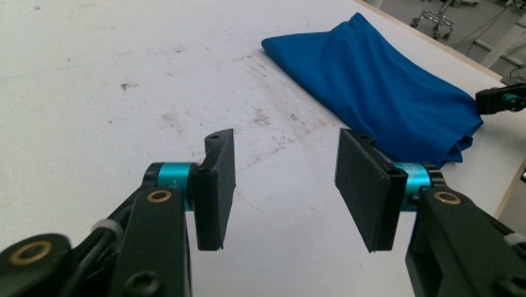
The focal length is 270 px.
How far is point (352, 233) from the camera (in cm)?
17.6
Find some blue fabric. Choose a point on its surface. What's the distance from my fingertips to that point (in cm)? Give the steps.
Where the fingertips would meet: pixel (286, 166), depth ≈ 11.4 cm
Blue fabric: pixel (397, 104), depth ≈ 27.4 cm
Ahead = object depth - fingertip depth = 27.4 - 11.4 = 16.0 cm
Right of the fingertips ≈ 12.8 cm
Down from the fingertips ≈ -5.3 cm
Distance = √(ahead² + right² + down²) = √(16.0² + 12.8² + (-5.3)²) = 21.2 cm
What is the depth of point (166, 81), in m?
0.239
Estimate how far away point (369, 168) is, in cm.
8.6
